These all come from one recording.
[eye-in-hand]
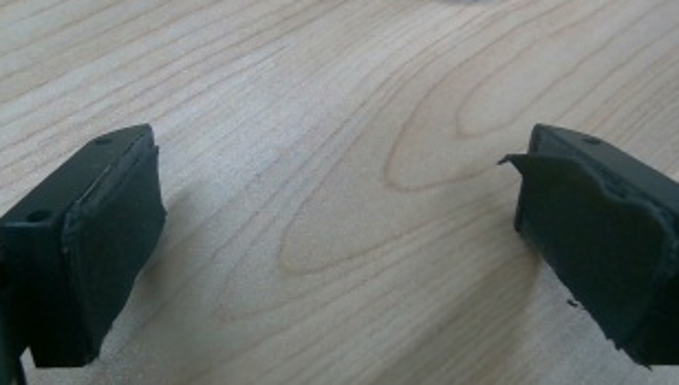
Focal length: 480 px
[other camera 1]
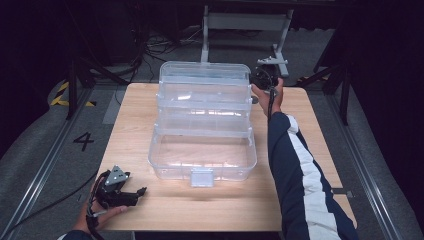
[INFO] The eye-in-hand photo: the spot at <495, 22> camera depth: 13.0 centimetres
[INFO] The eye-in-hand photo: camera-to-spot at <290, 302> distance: 10.0 centimetres
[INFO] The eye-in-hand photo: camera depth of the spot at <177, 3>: 12.5 centimetres
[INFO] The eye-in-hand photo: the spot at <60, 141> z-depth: 10.8 centimetres
